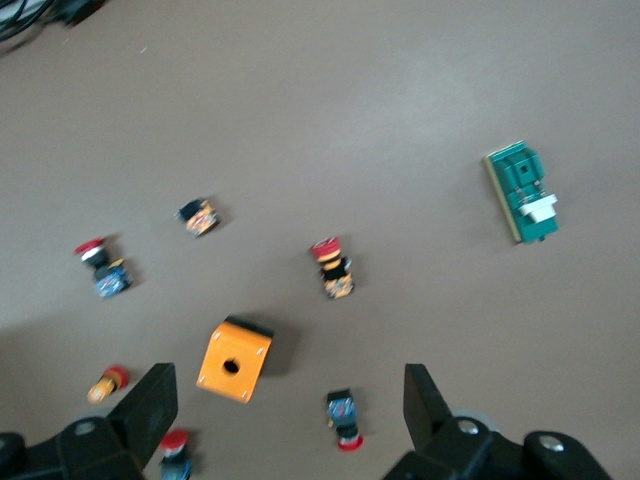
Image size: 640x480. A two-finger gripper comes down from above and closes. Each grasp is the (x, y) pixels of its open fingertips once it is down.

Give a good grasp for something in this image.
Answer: [[206, 345], [269, 368]]

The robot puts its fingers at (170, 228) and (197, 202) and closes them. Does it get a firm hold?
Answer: No

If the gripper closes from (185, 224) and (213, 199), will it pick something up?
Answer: Yes

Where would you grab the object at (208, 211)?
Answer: [[174, 211], [230, 214]]

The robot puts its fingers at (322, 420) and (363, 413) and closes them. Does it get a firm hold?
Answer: Yes

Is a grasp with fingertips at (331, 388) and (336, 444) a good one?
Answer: Yes

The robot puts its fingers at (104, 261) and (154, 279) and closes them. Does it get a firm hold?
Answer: No

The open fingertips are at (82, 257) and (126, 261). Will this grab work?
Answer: Yes

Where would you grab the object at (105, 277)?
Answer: [[91, 274], [130, 262]]

